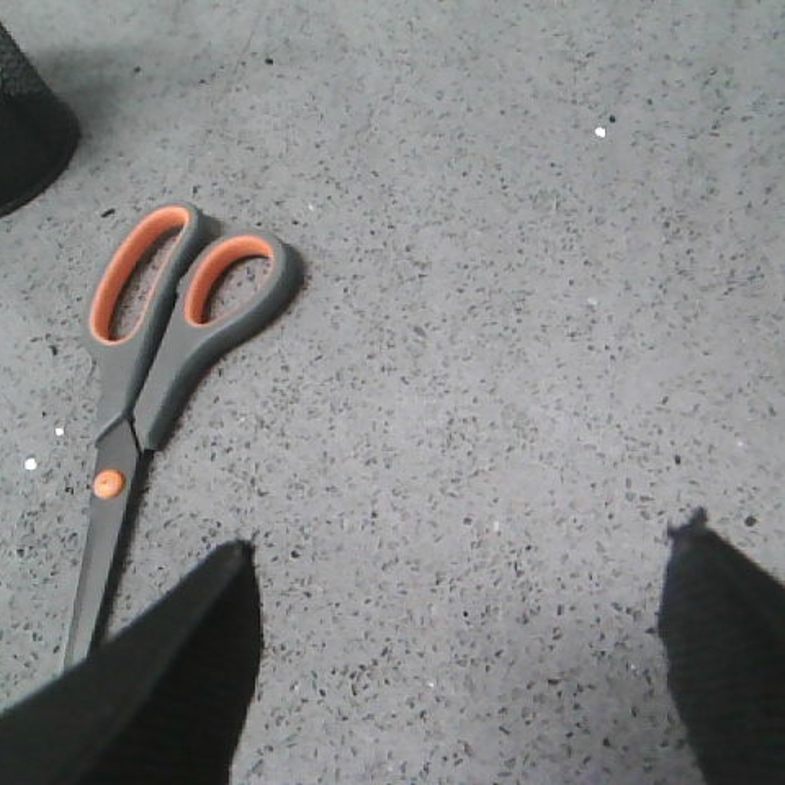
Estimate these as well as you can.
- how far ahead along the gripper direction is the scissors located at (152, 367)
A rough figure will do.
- approximately 18 centimeters
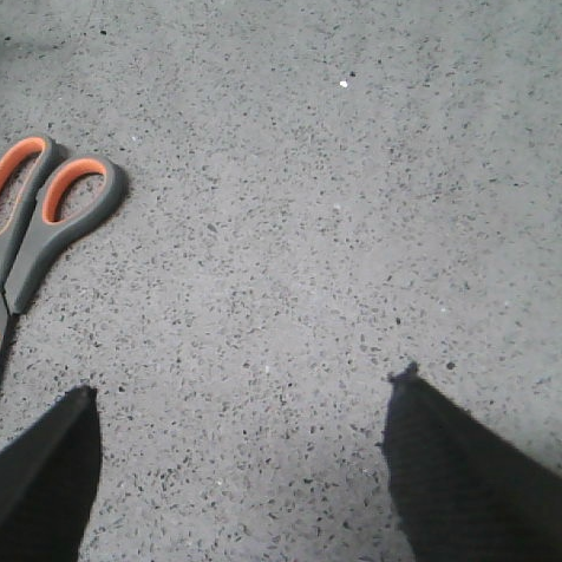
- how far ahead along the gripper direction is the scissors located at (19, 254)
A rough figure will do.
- approximately 17 centimeters
